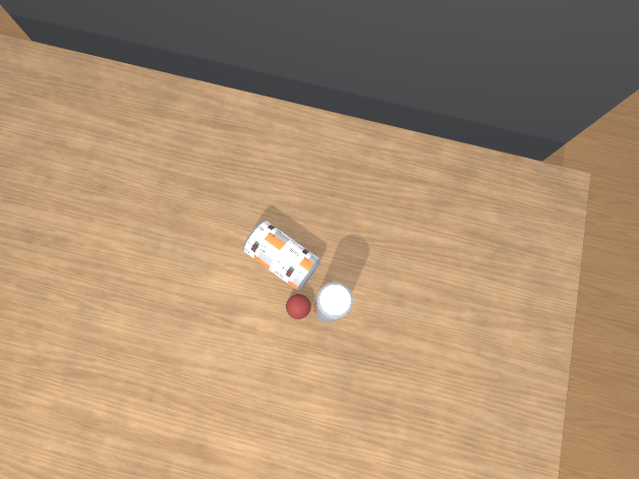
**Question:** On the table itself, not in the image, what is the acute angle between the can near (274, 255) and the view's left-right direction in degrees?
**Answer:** ~36°.

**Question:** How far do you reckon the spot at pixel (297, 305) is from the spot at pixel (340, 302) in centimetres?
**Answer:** ~11.0 centimeters.

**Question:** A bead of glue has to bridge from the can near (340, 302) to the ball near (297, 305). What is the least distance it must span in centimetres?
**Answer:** ~0.6 centimeters.

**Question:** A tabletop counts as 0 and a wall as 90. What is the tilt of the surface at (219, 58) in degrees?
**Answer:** ~90°.

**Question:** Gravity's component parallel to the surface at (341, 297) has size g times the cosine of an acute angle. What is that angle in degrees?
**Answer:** ~90°.

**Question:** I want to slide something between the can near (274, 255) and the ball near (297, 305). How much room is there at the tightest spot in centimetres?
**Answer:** ~0.6 centimeters.

